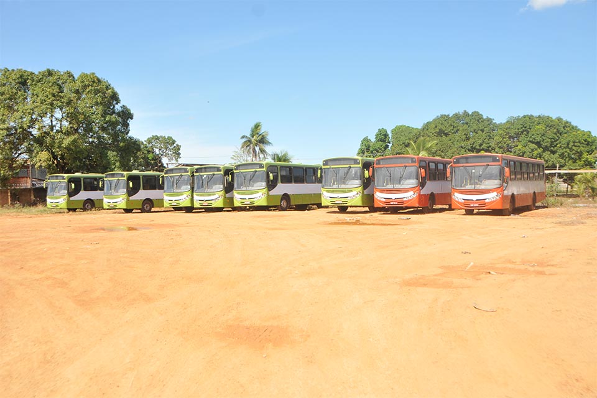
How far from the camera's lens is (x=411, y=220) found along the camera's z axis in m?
18.5

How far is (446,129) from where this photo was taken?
68500 mm

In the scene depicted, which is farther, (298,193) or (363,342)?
(298,193)

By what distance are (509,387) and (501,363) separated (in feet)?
1.50

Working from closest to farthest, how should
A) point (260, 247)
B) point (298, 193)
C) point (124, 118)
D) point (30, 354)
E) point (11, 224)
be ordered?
point (30, 354)
point (260, 247)
point (11, 224)
point (298, 193)
point (124, 118)

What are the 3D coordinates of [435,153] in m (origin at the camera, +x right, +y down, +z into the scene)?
(16.88, -5.63, 58.88)

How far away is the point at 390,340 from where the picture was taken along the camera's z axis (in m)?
4.91

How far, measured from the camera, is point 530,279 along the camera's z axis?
24.5ft

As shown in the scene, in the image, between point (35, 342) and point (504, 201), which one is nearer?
point (35, 342)

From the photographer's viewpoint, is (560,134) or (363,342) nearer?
(363,342)

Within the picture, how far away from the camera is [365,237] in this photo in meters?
12.8

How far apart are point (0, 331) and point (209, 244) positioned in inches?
252

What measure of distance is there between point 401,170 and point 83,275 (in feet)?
55.2

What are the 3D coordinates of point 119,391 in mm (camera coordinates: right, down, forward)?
(-1483, 1597, 3969)

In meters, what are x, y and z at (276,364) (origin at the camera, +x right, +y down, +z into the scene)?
(-0.20, 1.52, 4.41)

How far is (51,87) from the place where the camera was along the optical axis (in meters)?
33.5

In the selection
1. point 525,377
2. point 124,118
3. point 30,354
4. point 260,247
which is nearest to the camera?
point 525,377

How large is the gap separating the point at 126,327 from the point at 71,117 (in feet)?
108

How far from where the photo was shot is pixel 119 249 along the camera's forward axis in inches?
416

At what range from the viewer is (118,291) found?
22.9 feet

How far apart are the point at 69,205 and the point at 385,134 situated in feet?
163

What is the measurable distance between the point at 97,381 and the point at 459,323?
3.78 m

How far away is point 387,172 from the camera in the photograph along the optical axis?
22578 millimetres
